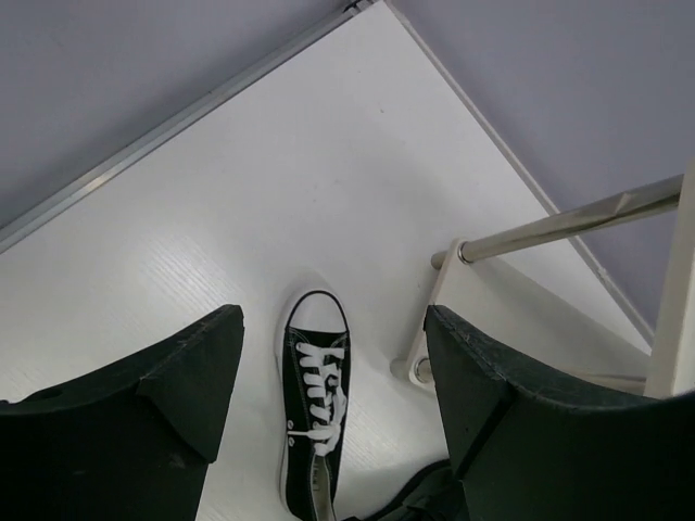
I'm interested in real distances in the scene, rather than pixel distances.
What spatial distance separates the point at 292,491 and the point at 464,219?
16.68 inches

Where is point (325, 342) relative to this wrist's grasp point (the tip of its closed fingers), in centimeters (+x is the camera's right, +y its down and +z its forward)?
(-2.2, 6.8, 32.3)

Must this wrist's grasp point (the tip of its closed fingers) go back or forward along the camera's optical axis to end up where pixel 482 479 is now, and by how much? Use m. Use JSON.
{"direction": "back", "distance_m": 0.062}

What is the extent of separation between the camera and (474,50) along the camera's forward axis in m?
0.61

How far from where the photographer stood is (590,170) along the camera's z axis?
0.62 meters

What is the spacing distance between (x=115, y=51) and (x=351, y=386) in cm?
41.8

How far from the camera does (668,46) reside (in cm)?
45.7

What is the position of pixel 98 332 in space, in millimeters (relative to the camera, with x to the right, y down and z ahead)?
(-258, 67, 430)

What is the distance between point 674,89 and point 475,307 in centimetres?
33.6

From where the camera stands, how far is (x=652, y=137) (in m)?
0.53

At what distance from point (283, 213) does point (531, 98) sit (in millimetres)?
393

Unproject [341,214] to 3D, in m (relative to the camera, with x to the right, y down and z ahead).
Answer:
(-0.012, -0.068, 0.555)

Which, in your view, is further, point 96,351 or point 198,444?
point 96,351

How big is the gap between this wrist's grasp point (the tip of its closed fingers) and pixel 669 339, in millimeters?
216

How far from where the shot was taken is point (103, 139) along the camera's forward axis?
435mm

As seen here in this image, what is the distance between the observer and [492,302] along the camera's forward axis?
546 millimetres

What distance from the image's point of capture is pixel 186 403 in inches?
3.86

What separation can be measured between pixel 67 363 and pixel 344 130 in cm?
42.2

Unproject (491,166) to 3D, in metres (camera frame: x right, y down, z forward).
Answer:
(0.220, -0.157, 0.664)

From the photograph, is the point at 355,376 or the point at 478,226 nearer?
the point at 355,376

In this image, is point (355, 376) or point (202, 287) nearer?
point (202, 287)

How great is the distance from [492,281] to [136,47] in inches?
18.24

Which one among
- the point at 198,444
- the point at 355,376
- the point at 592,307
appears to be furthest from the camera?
the point at 592,307

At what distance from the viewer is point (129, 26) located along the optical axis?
1.092 feet

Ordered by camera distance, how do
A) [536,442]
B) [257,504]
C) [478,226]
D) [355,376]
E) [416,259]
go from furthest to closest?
[478,226] > [416,259] > [355,376] > [257,504] > [536,442]

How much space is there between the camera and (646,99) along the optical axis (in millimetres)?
507

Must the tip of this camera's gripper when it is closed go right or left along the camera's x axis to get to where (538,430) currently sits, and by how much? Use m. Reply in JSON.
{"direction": "right", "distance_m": 0.033}
